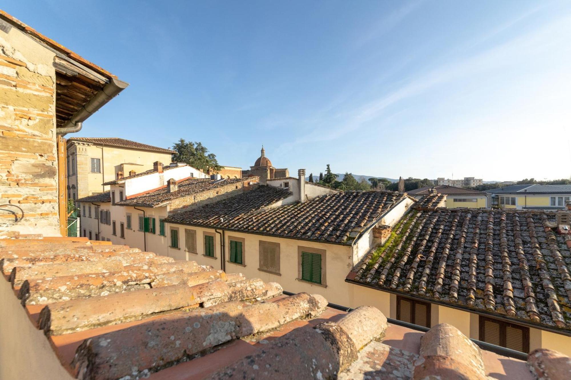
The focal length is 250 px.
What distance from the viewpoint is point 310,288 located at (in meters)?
8.86

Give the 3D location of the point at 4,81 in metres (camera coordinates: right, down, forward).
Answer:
(-4.01, -1.55, 3.60)

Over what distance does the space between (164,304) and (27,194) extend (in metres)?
3.72

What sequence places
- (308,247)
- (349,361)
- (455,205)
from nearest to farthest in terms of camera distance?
(349,361) → (308,247) → (455,205)

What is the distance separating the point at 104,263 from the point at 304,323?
1.95 m

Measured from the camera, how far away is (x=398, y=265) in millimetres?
7320

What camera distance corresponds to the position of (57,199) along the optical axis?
13.4ft

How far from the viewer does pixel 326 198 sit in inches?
528

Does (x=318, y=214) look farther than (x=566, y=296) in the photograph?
Yes

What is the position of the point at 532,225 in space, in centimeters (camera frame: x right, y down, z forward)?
(792, 115, 809)

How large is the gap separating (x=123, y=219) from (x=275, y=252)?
49.3 ft

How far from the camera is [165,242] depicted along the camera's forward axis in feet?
49.0

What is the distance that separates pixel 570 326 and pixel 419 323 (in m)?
2.82

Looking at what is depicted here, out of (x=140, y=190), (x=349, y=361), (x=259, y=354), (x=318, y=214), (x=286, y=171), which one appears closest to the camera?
(x=259, y=354)

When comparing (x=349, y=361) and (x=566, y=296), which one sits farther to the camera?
(x=566, y=296)

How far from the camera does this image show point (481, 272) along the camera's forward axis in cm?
648

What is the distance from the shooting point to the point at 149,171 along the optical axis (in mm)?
20750

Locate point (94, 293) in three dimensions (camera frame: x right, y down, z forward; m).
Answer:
(-1.45, 0.78, 1.91)

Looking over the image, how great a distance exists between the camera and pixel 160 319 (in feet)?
4.79

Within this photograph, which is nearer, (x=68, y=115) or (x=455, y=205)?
(x=68, y=115)

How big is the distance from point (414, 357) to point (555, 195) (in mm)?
43938

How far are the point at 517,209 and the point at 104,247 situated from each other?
12.5 meters

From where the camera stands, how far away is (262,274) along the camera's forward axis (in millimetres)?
10234
